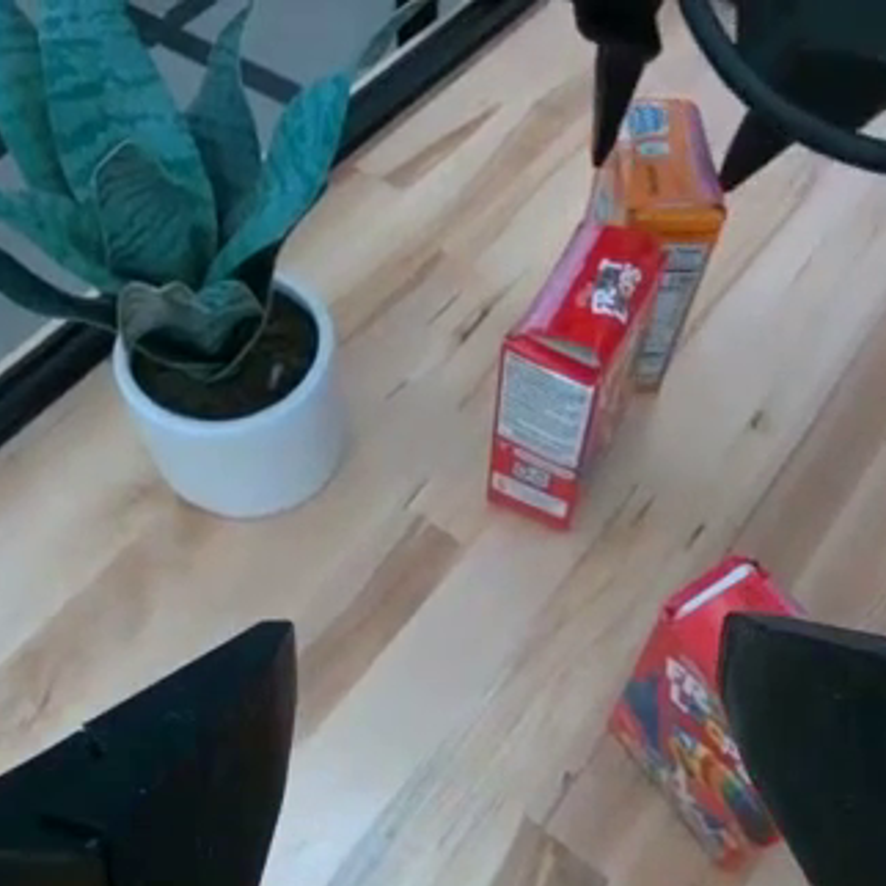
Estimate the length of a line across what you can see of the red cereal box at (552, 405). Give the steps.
Real span ≈ 13.3 cm
Edges: (519, 509), (611, 227)
Span in the image = √((611 - 519)² + (509 - 227)²) = 297 px
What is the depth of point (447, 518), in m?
0.433
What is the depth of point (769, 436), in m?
0.457
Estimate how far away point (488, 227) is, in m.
0.531
